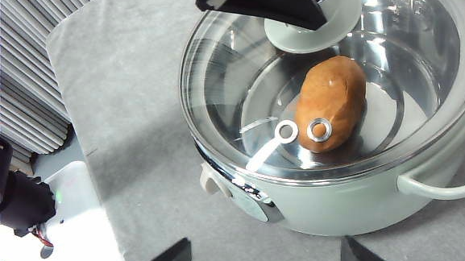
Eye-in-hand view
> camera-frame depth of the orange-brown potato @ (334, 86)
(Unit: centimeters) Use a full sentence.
From the viewpoint of this photo, the orange-brown potato @ (334, 86) is 31 centimeters away.
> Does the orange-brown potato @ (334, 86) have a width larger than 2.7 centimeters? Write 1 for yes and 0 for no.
1
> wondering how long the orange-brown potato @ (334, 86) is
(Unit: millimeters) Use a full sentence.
Physically, the orange-brown potato @ (334, 86) is about 91 millimeters in length.
